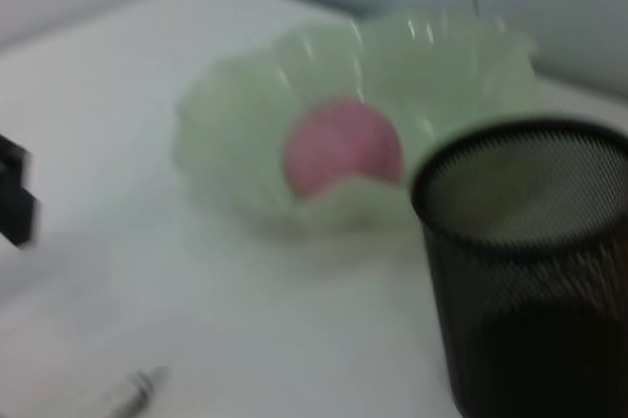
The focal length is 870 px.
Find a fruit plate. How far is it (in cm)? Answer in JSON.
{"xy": [445, 75], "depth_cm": 55.8}
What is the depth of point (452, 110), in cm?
54.7
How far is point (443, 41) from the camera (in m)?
0.561
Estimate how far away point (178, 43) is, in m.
0.754
